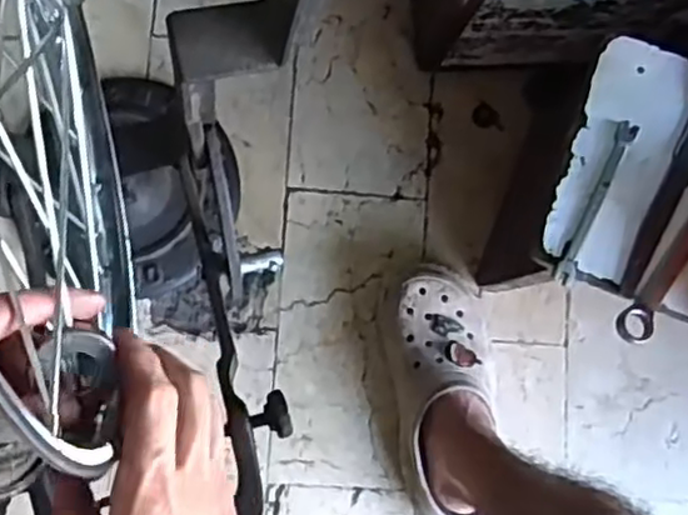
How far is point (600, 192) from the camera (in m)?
0.582
